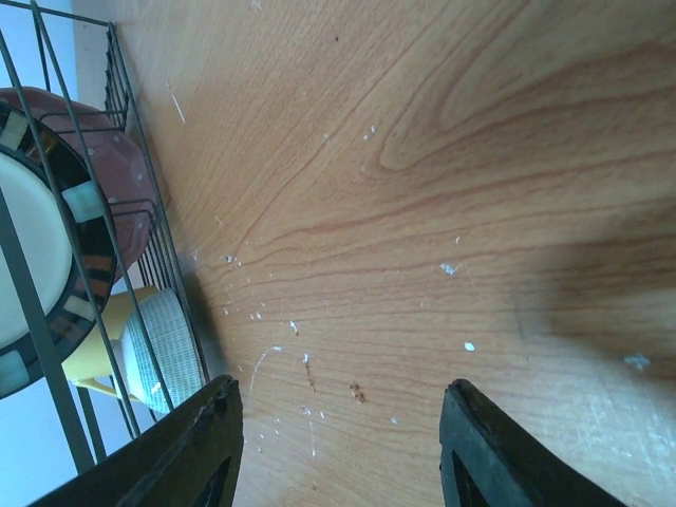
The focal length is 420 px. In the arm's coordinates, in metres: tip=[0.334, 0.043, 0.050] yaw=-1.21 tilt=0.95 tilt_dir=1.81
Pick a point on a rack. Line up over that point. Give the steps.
Rack: pixel (158, 263)
Going straight down, the gripper lands at: (462, 332)
Offset right in the image ≈ -0.379 m
Offset up in the image ≈ -0.107 m (as if seen from straight overhead; perspective puts the point's pixel above the landing spot)
Image right, in the arm's axes = (cos(yaw), sin(yaw)) = (cos(-1.21), sin(-1.21)) = (0.353, -0.936)
Image up, in the arm's axes = (-sin(yaw), cos(yaw)) = (0.936, 0.353)
Move = offset right × image right + offset up × image up = -0.379 × (0.353, -0.936) + (-0.107) × (0.936, 0.353) = (-0.234, 0.317) m
New position = tip + move = (0.334, 0.043) + (-0.234, 0.317) = (0.100, 0.360) m
Length of the move = √((-0.234)² + 0.317²) = 0.394 m
Already lined up (within 0.02 m)? 0.394 ≥ 0.02, so no
